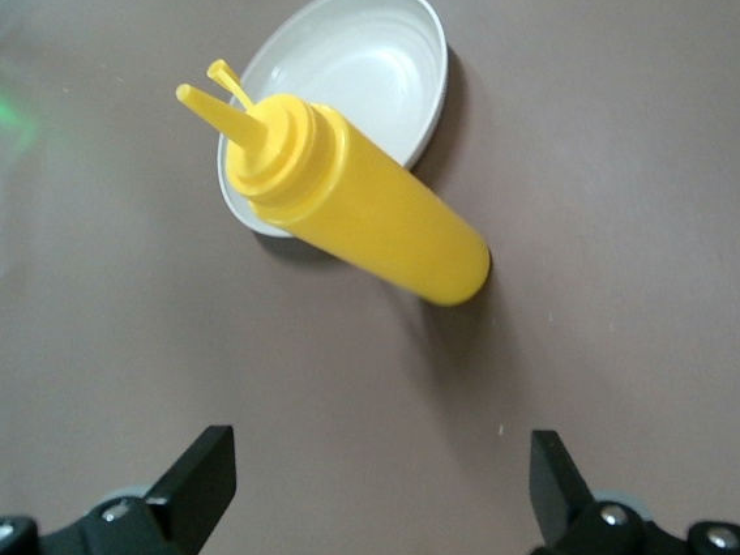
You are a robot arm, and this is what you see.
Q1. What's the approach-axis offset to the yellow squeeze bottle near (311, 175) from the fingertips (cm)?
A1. Something like 0.8 centimetres.

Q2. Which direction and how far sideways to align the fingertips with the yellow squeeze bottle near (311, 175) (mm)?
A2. I'd say 24 millimetres left.

